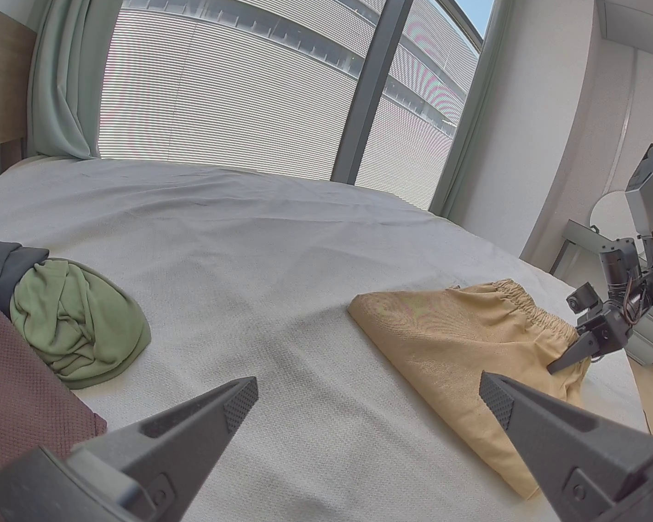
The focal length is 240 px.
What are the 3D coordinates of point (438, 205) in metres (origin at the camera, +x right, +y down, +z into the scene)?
(0.948, -0.485, 1.863)

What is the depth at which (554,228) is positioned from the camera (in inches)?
65.86

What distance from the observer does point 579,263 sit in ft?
4.95

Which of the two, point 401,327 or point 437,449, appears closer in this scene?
point 437,449

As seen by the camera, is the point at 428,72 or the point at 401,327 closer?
the point at 401,327

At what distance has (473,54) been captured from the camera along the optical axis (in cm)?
133.8

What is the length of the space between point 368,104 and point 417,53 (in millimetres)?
577

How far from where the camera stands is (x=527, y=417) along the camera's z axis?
4.9 cm

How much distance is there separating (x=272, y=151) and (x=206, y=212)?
0.91m

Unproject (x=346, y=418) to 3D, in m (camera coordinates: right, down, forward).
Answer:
(0.011, 0.118, 0.159)

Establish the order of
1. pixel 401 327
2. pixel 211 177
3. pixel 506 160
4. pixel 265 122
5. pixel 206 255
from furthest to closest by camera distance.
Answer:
pixel 506 160
pixel 265 122
pixel 211 177
pixel 206 255
pixel 401 327

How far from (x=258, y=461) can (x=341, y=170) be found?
1.49m

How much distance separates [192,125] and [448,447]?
128.1 centimetres

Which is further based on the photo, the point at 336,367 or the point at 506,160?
the point at 506,160

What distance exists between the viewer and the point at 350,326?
0.826 ft

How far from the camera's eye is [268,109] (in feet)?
3.53

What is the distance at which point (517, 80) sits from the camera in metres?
1.27

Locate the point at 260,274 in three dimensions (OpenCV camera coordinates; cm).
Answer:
(-8.4, 1.7, 30.3)

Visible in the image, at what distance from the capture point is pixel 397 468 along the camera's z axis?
126mm

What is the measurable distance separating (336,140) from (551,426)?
5.132 feet

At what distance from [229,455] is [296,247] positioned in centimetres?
31.4

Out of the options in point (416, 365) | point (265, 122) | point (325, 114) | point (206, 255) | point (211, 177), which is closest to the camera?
point (416, 365)

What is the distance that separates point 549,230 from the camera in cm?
171.2
